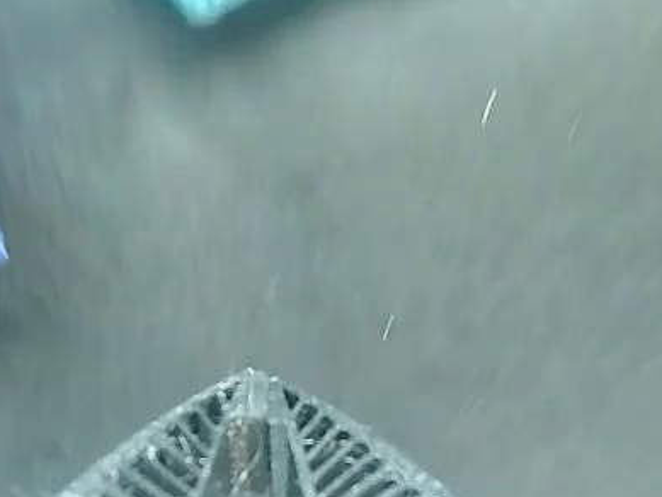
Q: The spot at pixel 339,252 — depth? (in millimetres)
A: 196
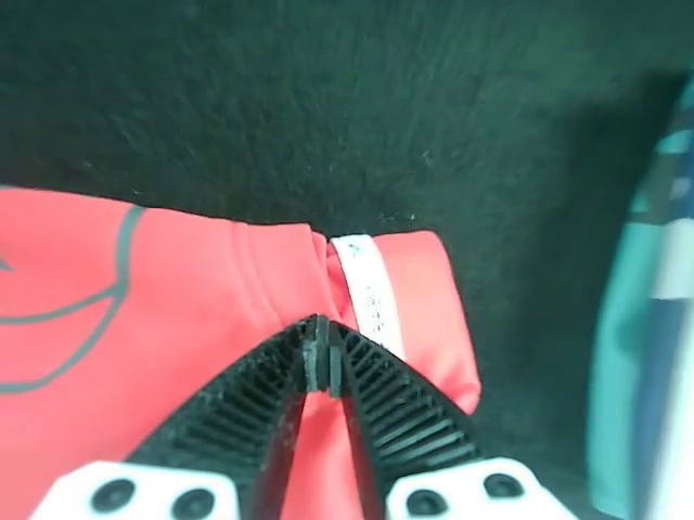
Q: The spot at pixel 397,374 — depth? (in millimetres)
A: 106
